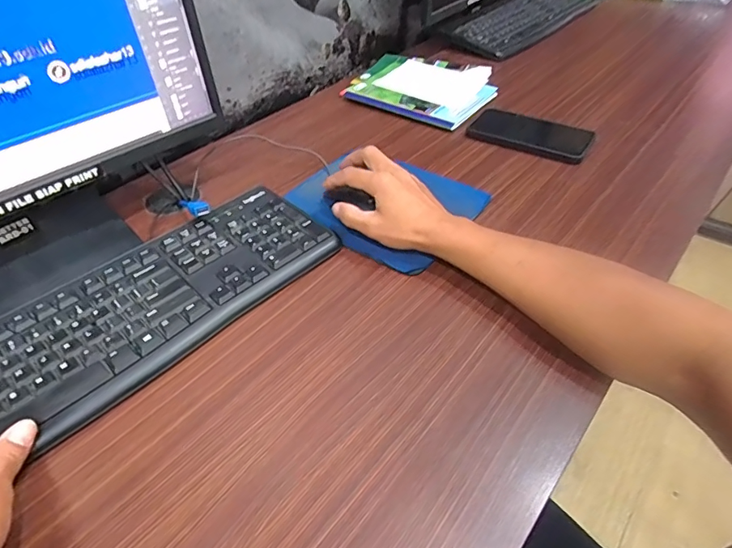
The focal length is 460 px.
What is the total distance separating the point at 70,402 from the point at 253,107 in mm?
549

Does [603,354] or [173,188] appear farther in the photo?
[173,188]

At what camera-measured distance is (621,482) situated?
1077mm

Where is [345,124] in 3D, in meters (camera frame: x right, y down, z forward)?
(-0.034, -0.250, 0.765)

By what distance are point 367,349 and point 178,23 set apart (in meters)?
0.39

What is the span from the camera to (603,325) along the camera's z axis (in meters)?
0.36

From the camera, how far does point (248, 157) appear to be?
2.007 ft

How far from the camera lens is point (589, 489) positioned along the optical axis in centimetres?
109.0

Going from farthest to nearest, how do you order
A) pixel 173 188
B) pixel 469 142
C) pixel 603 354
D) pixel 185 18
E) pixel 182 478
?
pixel 469 142
pixel 173 188
pixel 185 18
pixel 603 354
pixel 182 478

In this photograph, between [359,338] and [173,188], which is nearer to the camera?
[359,338]

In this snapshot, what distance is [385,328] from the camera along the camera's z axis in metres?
0.42

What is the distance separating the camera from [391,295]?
1.455ft

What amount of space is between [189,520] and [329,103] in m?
0.67

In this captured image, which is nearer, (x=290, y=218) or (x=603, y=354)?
(x=603, y=354)

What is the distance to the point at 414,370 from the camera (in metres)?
0.39

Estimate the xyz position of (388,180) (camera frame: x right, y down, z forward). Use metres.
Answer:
(0.022, -0.095, 0.462)

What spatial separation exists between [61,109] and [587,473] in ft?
4.02

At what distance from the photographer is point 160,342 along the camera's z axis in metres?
0.39

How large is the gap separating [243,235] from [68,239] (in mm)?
202

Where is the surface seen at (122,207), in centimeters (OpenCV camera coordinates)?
(-30.2, -8.2, 56.6)

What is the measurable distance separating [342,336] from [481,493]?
0.17 meters

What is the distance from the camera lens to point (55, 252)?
1.609 feet

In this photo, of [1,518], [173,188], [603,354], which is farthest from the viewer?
[173,188]
